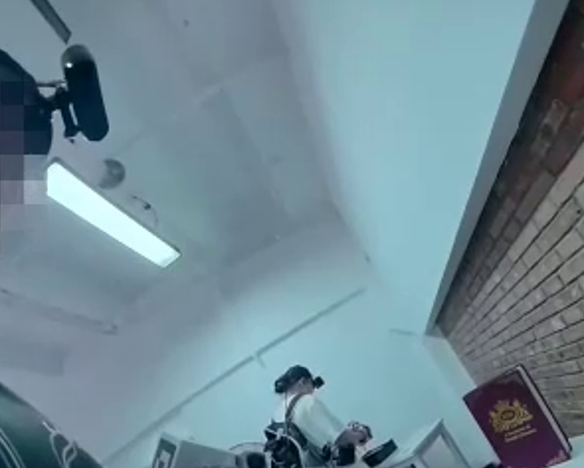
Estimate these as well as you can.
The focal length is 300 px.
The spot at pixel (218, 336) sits 10ft from the camera.
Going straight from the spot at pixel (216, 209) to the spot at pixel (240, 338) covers 4ft.
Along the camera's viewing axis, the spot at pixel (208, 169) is 8ft out.
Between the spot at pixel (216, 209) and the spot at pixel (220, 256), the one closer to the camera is the spot at pixel (216, 209).
